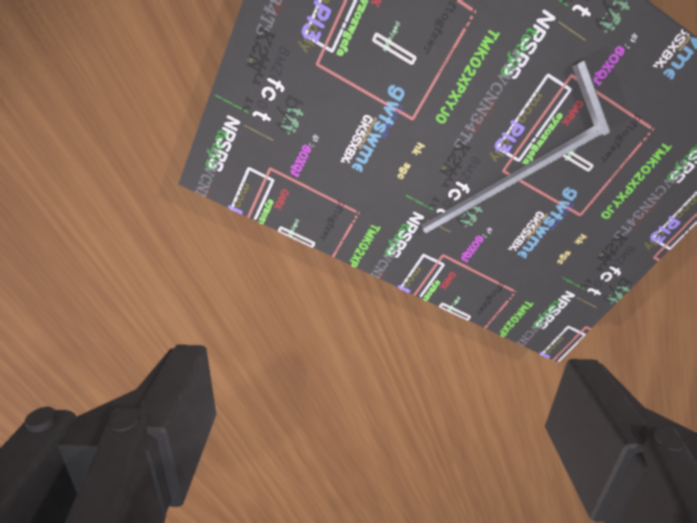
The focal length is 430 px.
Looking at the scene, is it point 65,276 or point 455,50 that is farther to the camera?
point 65,276

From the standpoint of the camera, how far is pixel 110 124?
16.0cm

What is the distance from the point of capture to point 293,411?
0.230 m

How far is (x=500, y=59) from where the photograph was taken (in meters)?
0.135

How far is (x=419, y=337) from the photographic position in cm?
20.6

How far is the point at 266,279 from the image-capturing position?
191 mm

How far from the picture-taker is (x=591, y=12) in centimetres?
12.9

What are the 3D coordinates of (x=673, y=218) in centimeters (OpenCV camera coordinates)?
(12.2, -1.6, 16.0)

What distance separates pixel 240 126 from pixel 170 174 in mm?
43

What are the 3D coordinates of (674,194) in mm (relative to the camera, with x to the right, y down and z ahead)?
(119, -24, 156)

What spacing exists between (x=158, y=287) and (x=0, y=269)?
0.069 m

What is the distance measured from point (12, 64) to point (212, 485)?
0.774 feet

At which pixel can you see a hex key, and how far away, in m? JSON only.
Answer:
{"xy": [542, 160], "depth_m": 0.147}

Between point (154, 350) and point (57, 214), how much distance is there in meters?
0.076

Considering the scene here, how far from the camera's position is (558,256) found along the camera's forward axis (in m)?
0.168

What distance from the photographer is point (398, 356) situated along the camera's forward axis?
21.2 centimetres

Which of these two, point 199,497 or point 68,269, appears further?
point 199,497

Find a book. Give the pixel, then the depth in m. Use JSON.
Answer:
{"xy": [445, 126], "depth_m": 0.145}
